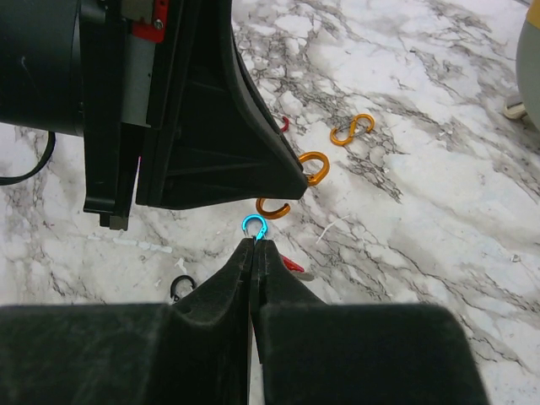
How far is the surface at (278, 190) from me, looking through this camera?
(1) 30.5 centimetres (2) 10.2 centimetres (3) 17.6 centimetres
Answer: 3
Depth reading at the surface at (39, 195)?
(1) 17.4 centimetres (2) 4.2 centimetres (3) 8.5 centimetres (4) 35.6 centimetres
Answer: 4
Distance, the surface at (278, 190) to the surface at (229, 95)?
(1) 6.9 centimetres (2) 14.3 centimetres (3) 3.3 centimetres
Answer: 1
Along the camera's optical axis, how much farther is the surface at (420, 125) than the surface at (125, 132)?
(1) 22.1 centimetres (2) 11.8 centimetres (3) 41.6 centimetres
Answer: 1
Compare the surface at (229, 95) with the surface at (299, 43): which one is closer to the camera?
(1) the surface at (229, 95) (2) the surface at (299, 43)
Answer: 1
